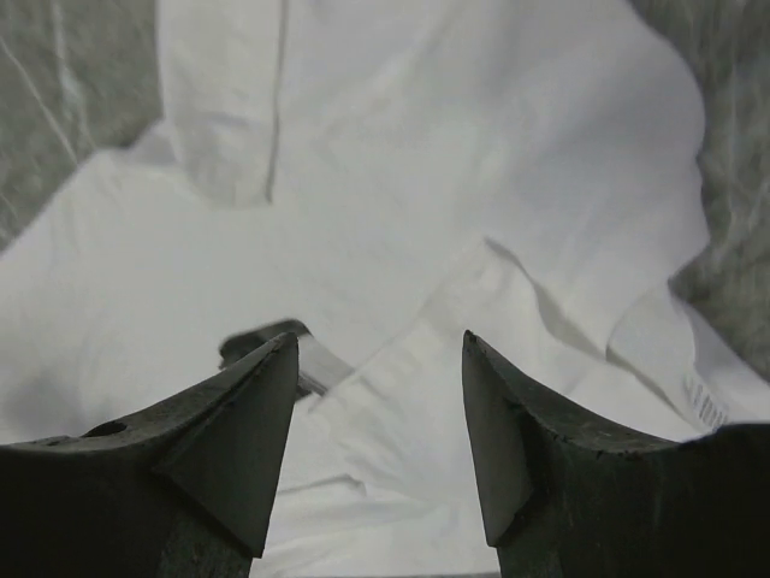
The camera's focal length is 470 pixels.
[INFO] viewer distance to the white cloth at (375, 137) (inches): 9
